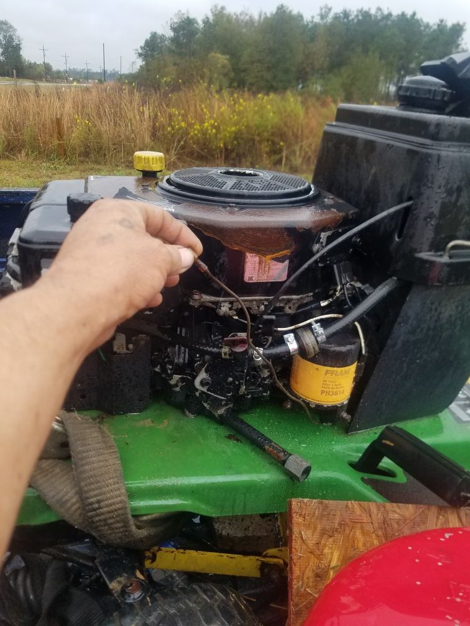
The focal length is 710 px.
relative depth the yellow painted metal part seen at 212,561 wrt the spot at 104,231 (mm) ... 257
lens-to-black rubber hose seen at 325,251 distance (mm) ... 768
the electrical wire seen at 248,333 z distance from camera (mm) ... 743
the white wire seen at 326,317 camera distance (mm) ... 803
the spot at 193,356 distance to camera (mm) ... 816
the spot at 359,165 camera range (mm) ... 864
camera range to the spot at 101,400 (mm) ... 828
the electrical wire seen at 248,333 to the black rubber hose seen at 325,251 straight line (mm) ... 124
